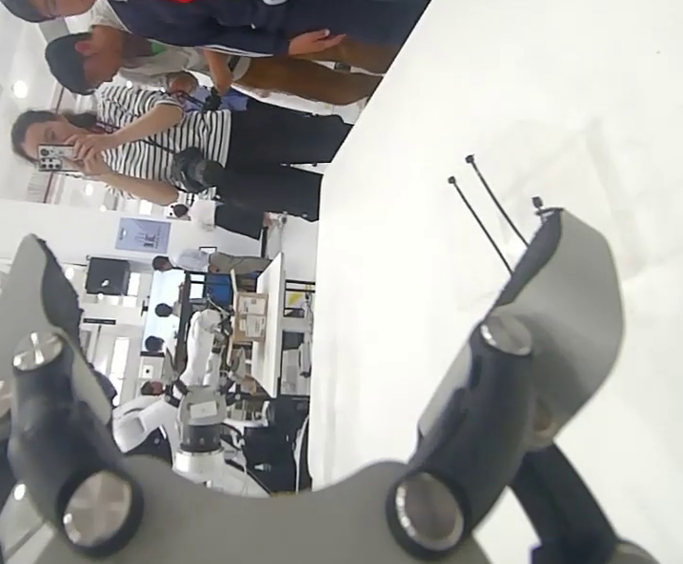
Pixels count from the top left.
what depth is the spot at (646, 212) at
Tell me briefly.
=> Looks like 22.8 centimeters.
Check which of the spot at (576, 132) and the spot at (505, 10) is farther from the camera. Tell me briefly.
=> Farther: the spot at (505, 10)
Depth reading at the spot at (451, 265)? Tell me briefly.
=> Roughly 41.5 centimeters.
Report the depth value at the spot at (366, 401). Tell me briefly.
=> Approximately 62.4 centimeters.
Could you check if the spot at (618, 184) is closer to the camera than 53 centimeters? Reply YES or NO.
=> YES
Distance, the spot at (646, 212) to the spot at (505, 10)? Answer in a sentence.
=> It's about 21.3 centimeters.
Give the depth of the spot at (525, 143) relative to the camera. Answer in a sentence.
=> The camera is 31.2 centimeters from the spot at (525, 143).
